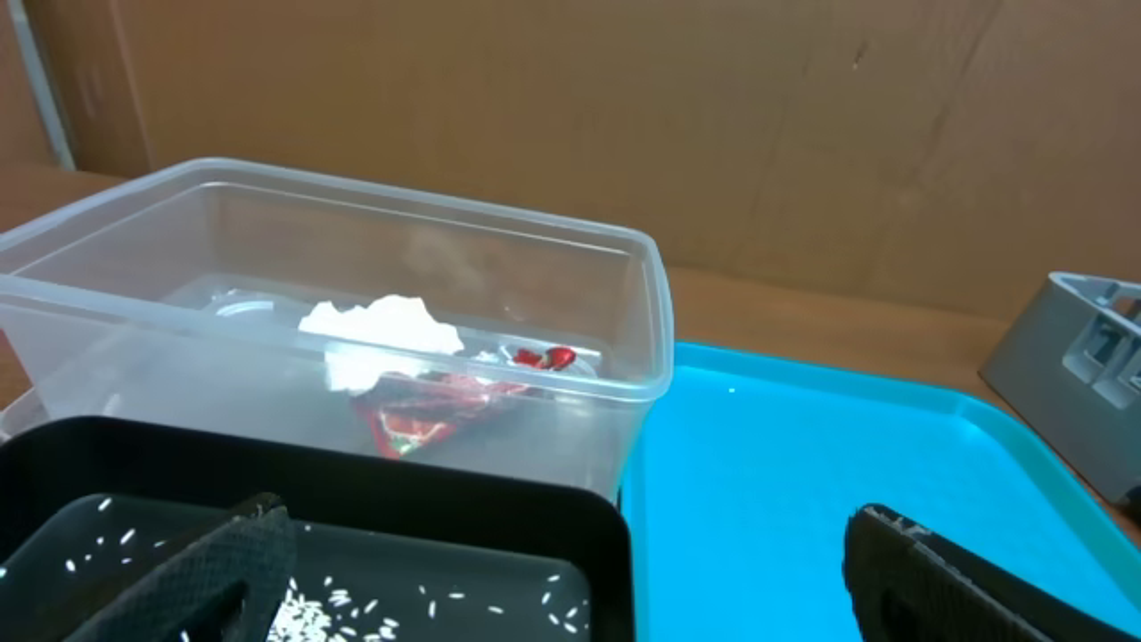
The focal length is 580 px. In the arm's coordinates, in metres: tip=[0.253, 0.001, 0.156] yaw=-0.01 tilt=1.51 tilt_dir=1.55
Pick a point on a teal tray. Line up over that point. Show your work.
Teal tray: pixel (787, 443)
Where the gripper would land: below the picture
Gap right in the picture ≈ 0.176 m
Gap up in the picture ≈ 0.232 m
Picture right, in the arm's axes = (cos(yaw), sin(yaw)) = (cos(-0.01), sin(-0.01)) = (1.000, -0.010)
Picture up, in the arm's axes = (-sin(yaw), cos(yaw)) = (0.010, 1.000)
Move = gap right × picture right + gap up × picture up = 0.176 × (1.000, -0.010) + 0.232 × (0.010, 1.000) = (0.178, 0.230) m
Goal = tip + move = (0.253, 0.001) + (0.178, 0.230) = (0.431, 0.231) m
Length of the move = √(0.178² + 0.230²) = 0.291 m
Lined up to begin with (within 0.02 m)? 0.291 ≥ 0.02, so no
